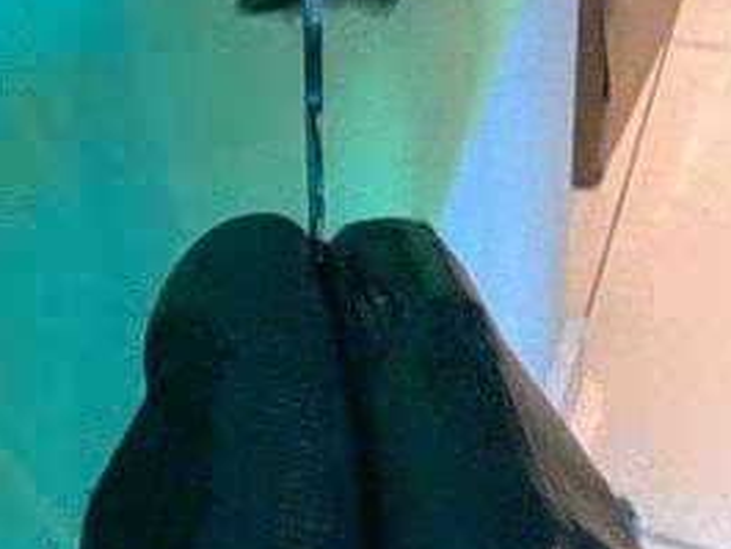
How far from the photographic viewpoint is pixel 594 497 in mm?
70

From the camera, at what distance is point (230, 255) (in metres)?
0.088

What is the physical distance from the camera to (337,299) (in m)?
0.083

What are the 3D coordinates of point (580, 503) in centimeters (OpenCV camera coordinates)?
(1.2, 1.3, 6.8)

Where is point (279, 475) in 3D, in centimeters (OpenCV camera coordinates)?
(-0.5, 1.2, 6.6)

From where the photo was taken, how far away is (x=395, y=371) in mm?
74

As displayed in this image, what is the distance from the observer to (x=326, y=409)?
7.2 centimetres

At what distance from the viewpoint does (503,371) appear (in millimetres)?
75

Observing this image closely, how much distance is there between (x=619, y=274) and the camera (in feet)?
3.204

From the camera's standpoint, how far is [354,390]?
75 mm

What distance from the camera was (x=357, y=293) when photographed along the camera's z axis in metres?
0.082
